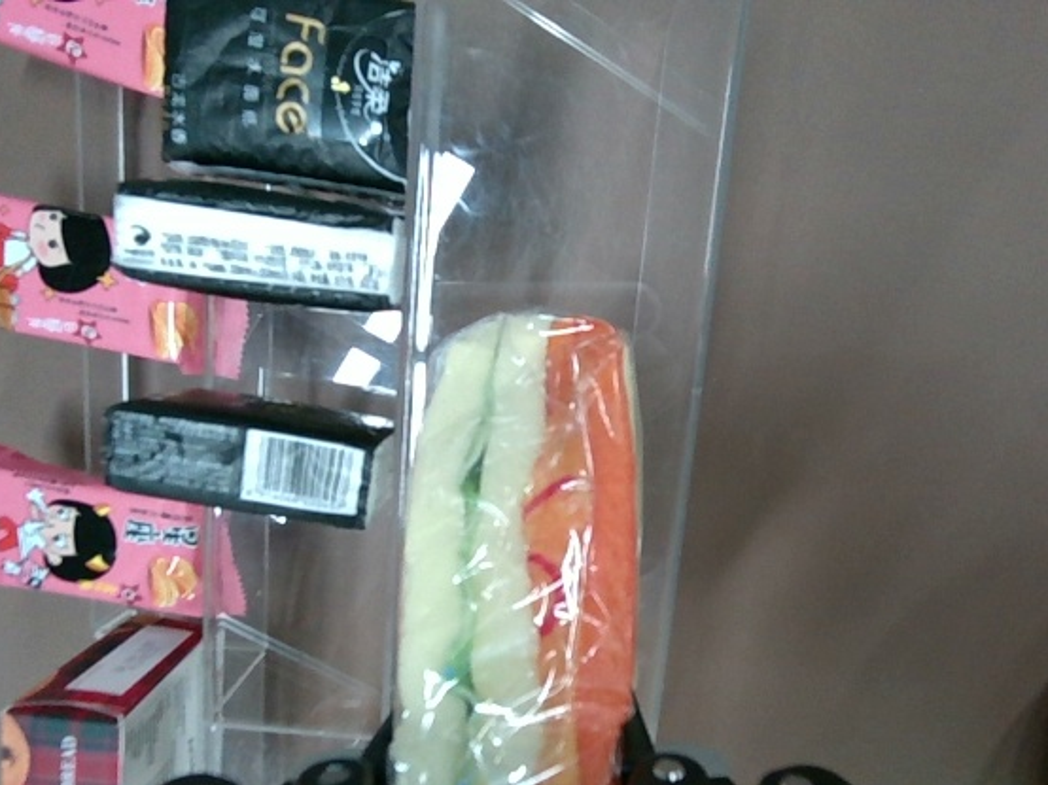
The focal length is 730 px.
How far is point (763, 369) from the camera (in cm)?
33.4
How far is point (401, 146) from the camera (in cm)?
20.4
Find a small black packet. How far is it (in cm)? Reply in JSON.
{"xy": [237, 453], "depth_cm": 19.6}
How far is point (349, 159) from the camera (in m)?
0.204
